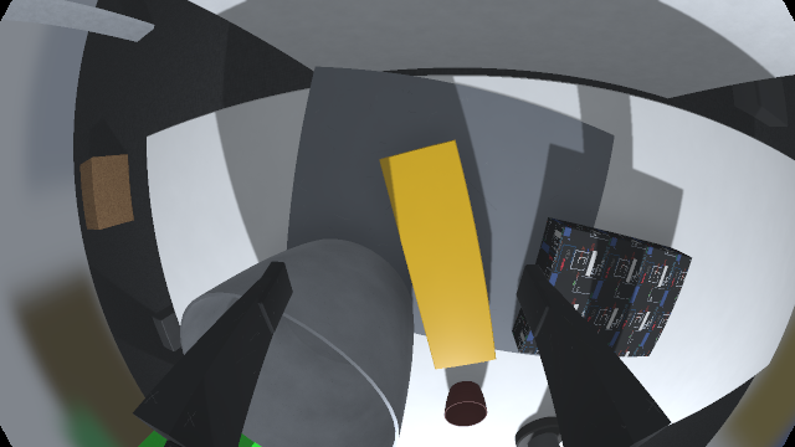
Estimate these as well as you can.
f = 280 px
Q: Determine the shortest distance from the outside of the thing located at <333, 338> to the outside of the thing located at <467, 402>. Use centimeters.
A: 8.5 cm
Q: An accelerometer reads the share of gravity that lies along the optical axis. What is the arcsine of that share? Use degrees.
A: 75°
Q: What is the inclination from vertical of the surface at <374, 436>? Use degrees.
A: 0°
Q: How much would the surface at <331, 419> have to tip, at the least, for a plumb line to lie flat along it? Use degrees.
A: 2°
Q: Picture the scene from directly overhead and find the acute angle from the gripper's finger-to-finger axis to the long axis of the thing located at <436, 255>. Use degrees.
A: 75°
